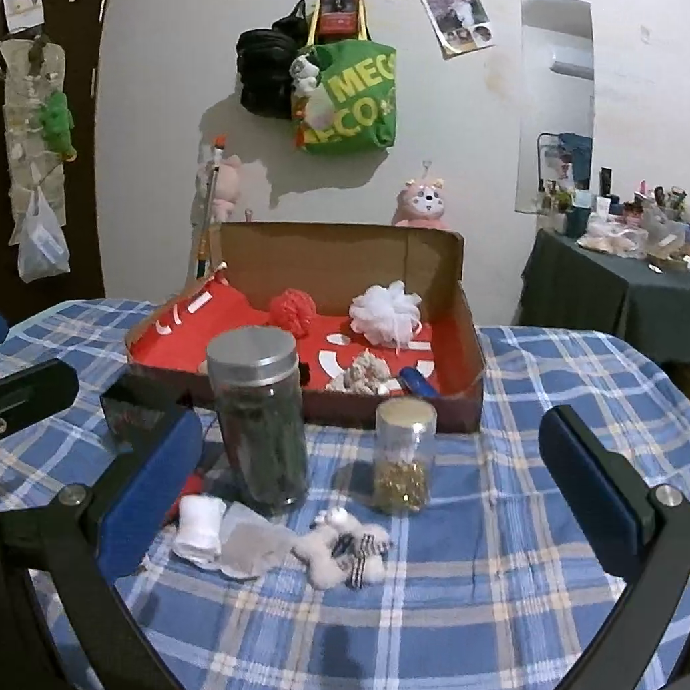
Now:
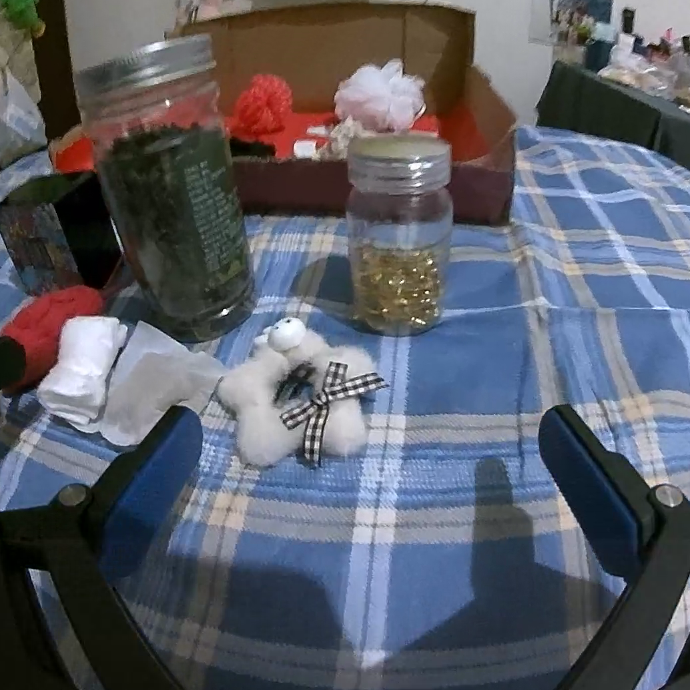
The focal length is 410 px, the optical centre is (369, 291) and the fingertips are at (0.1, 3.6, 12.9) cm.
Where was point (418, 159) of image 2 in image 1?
[418, 425]
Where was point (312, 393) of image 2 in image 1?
[354, 550]
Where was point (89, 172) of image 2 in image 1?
[177, 380]
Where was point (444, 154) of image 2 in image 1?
[433, 415]
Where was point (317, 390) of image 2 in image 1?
[356, 549]
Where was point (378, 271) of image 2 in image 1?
[390, 479]
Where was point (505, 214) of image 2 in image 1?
[476, 425]
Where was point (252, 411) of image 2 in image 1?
[320, 561]
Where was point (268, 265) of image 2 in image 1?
[314, 466]
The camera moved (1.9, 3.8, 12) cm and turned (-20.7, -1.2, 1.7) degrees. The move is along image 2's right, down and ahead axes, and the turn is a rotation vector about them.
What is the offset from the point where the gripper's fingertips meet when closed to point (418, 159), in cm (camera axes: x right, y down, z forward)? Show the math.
Same point in image 1: (418, 425)
Lens distortion: too large to triangulate
Depth ~ 14.1 cm
Right of the camera ~ 1.8 cm
Down from the camera ~ -4.7 cm
Offset = (right, down, depth) - fingertips = (1.8, -4.7, 14.1) - (0.1, 3.6, 12.9) = (1.7, -8.3, 1.2) cm
Would the fingertips close on that exact spot? no
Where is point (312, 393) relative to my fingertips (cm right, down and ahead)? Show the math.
Same point in image 1: (354, 550)
Lens distortion: large, but it has little effect on this depth
With the camera's turn undone = (354, 550) rotated by (20.7, 1.2, -1.7) degrees = (369, 375)
Parallax in x = 369 - 312 = 57 px
Pixels from centre = 369 - 369 = 0 px
Depth = (focal length * move right - pixels from centre * move ahead) / parallax = (410 * 1.9 - 0 * 12) / 57 = (779 - 0) / 57 = 779 / 57 = 13.7 cm
Right of the camera = (x - centre x) * depth / focal length = (312 - 369) * 13.7 / 410 = -1.9 cm
Down from the camera = (y - centre y) * depth / focal length = (393 - 291) * 13.7 / 410 = 3.4 cm
Offset = (right, down, depth) - fingertips = (-1.9, 3.4, 13.7) - (0.1, 3.6, 12.9) = (-2.0, -0.2, 0.8) cm
Would the fingertips close on that exact spot? maybe
